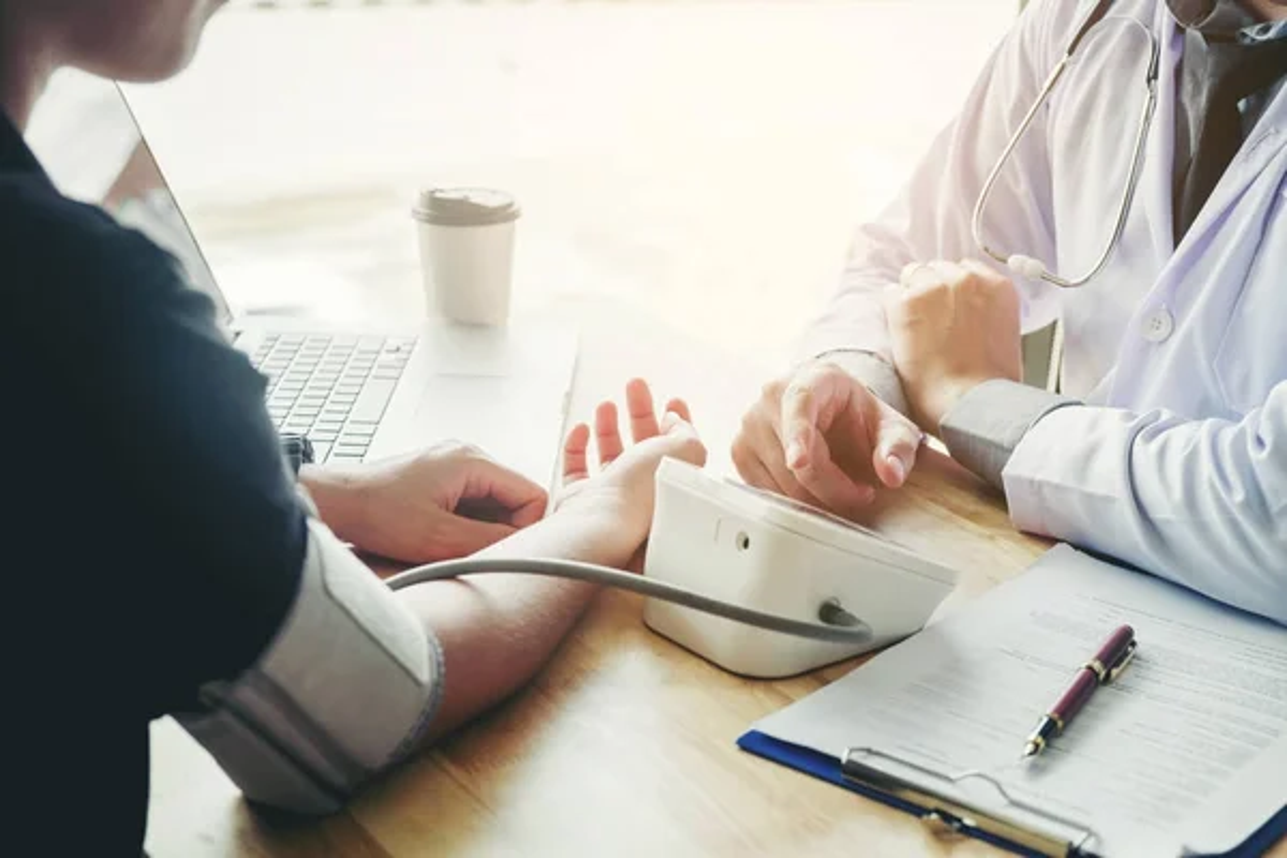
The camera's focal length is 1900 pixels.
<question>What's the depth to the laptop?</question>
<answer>About 135.2 cm from the camera.</answer>
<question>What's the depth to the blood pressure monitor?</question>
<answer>About 95.6 cm from the camera.</answer>
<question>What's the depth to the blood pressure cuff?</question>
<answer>About 84.8 cm from the camera.</answer>
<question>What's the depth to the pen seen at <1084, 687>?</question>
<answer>About 93.3 cm from the camera.</answer>
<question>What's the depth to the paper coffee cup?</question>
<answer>About 141.8 cm from the camera.</answer>
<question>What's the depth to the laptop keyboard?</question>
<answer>About 130.5 cm from the camera.</answer>
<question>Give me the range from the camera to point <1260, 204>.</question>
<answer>About 114.4 cm from the camera.</answer>
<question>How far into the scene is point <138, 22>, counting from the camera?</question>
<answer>Roughly 88.4 cm from the viewpoint.</answer>
